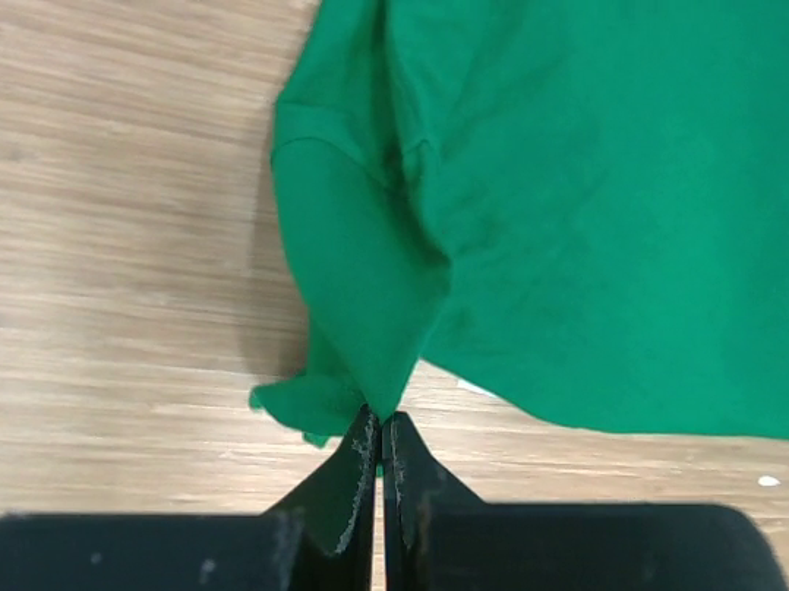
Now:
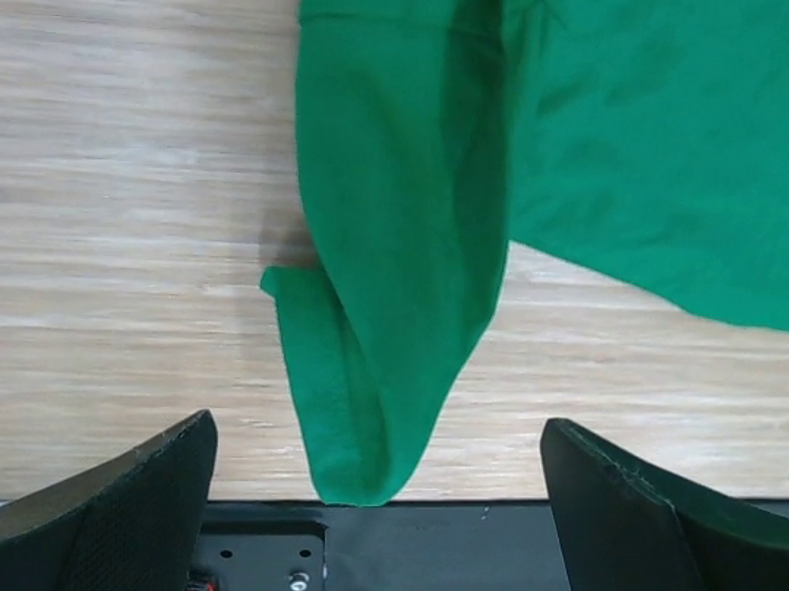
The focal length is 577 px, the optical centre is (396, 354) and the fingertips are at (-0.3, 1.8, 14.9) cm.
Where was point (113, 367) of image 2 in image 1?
[52, 481]
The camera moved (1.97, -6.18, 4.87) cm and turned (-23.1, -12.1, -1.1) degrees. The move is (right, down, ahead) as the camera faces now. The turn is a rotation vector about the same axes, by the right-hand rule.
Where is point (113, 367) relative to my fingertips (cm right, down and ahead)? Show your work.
In image 1: (52, 481)
Lens distortion: small
Without the rotation = (52, 481) rotated by (23.1, 12.1, 1.1) degrees = (202, 239)
Disparity in y = 239 - 367 = -128 px
Pixels from centre = 239 - 354 = -115 px
Depth = (focal length * move down - pixels from centre * move ahead) / disparity = (577 * (-6.18) - (-115) * 4.87) / (-128) = (-3565.86 - (-560.05)) / (-128) = -3005.81 / (-128) = 23.5 cm
Right of the camera = (x - centre x) * depth / focal length = (113 - 396) * 23.5 / 577 = -11.5 cm
Down from the camera = (y - centre y) * depth / focal length = (367 - 354) * 23.5 / 577 = 0.5 cm
Offset = (right, down, depth) - fingertips = (-11.5, 0.5, 23.5) - (-0.3, 1.8, 14.9) = (-11.2, -1.3, 8.6) cm
If I closed now, would that point be between the fingertips? no
